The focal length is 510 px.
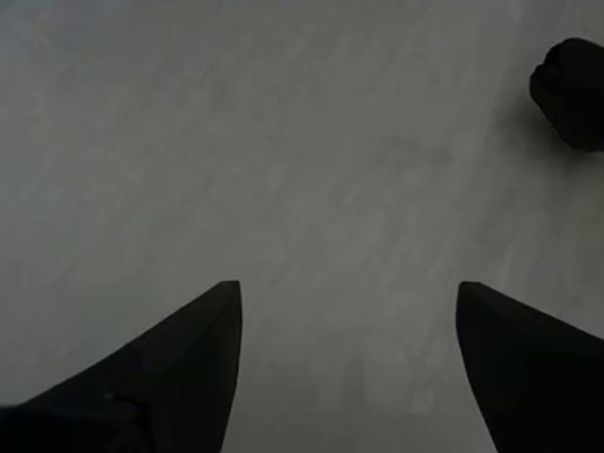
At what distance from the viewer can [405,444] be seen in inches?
6.74

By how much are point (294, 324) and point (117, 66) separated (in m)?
0.131

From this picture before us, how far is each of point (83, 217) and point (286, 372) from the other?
95 millimetres

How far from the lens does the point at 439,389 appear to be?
0.178 m

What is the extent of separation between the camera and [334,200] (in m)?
0.200

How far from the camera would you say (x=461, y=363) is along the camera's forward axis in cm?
18.1

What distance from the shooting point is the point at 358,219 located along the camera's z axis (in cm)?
19.7

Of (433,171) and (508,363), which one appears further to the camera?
(433,171)

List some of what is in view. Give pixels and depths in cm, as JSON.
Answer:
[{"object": "black tulip", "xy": [592, 91], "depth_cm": 18.2}]

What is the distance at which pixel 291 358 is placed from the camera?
0.585 feet

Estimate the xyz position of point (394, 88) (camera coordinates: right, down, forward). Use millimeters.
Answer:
(40, -60, 219)

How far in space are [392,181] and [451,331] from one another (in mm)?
62

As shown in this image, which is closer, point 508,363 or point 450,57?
point 508,363

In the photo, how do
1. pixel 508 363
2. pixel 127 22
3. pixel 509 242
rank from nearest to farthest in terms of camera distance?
1. pixel 508 363
2. pixel 509 242
3. pixel 127 22

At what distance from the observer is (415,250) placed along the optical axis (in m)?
0.195

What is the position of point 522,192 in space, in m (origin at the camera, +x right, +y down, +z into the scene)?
(0.090, -0.014, 0.206)

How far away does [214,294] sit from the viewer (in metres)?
0.099

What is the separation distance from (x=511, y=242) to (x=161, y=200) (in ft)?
0.452
